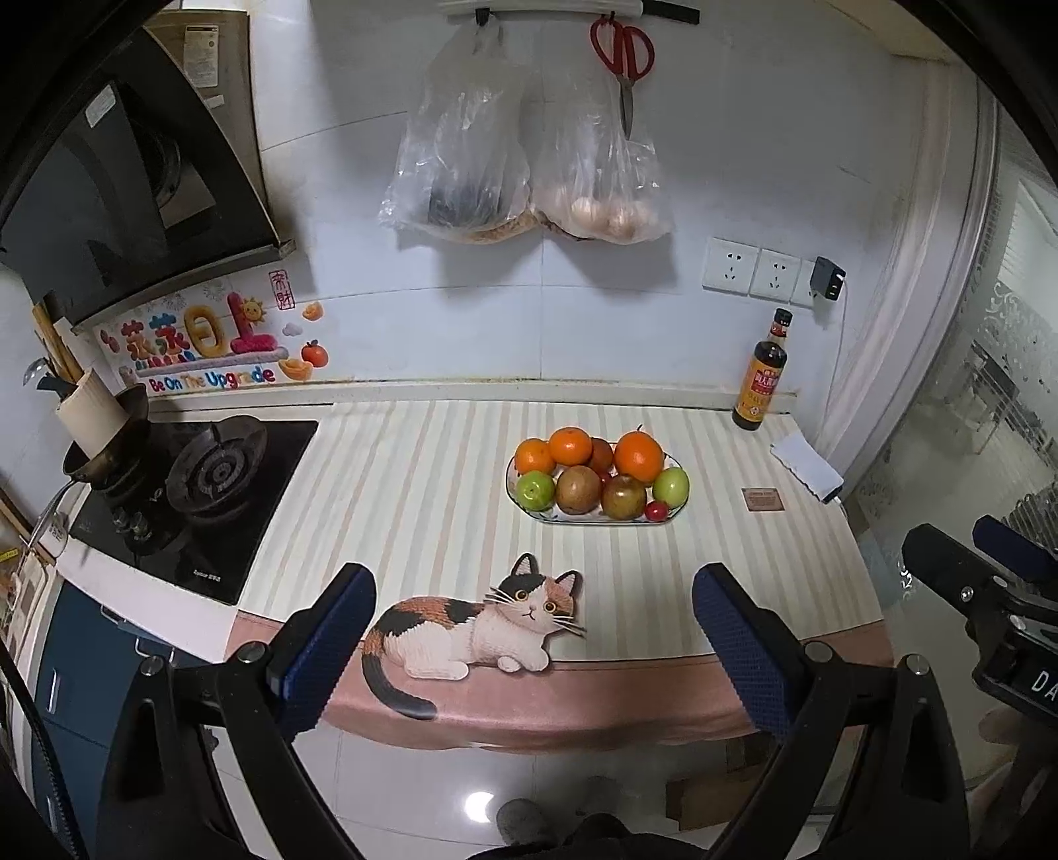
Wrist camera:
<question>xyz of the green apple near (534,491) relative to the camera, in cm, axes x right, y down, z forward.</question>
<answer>(0.3, 5.4, 53.3)</answer>
